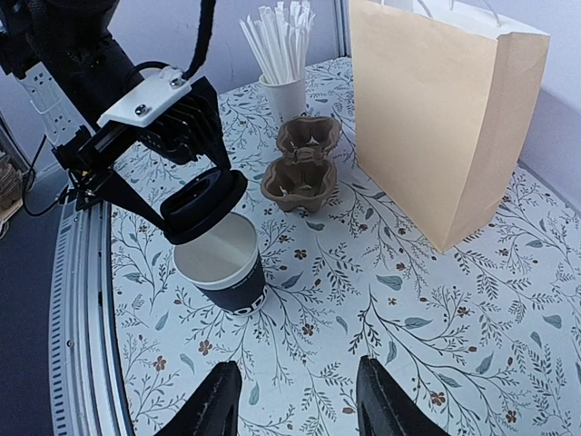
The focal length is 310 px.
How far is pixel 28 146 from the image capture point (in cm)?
64.0

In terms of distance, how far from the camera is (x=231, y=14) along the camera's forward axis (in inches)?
26.84

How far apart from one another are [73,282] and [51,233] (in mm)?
182

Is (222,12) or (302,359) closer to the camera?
(302,359)

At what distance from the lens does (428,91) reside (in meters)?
0.266

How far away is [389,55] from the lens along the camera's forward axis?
0.967 feet

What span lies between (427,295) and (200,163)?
45.1 centimetres

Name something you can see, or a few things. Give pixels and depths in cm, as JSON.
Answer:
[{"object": "tan paper bag", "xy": [435, 109], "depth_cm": 27.1}]

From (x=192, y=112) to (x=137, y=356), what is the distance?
0.328m

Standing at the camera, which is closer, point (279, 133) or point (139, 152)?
point (279, 133)

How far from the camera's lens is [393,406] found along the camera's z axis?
0.064m

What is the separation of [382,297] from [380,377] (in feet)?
0.923

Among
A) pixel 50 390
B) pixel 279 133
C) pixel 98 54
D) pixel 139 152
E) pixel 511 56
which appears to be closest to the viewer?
pixel 98 54

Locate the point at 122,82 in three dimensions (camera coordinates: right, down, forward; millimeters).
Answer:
(-119, -94, 181)

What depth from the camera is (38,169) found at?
2.270 feet

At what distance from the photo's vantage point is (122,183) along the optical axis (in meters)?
0.194

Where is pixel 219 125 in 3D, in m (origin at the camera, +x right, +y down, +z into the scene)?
(-0.039, -0.048, 0.158)

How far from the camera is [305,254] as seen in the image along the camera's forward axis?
1.313 feet
